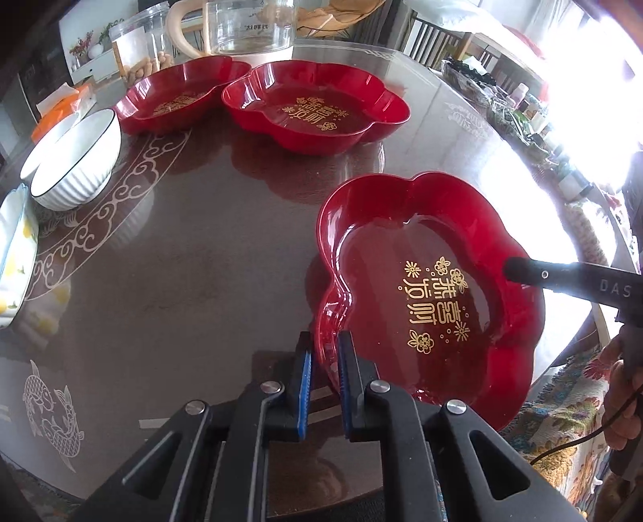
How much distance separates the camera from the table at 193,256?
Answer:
About 0.150 meters
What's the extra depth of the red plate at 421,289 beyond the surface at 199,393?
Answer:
About 0.039 meters
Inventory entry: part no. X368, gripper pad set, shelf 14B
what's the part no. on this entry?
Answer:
The part number is X368.
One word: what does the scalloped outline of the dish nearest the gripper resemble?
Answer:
Flower
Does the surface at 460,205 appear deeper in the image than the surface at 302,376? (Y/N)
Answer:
Y
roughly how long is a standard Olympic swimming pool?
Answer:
50 metres
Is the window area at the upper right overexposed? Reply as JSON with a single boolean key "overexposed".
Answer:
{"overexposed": true}
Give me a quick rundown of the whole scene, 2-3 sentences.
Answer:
A black gripper reaches over a shiny dark tabletop holding three red dishes with gold lettering. White bowls sit at the left edge, with a glass pitcher and a jar at the back. A hand is visible at the right, and bright light comes in behind it.
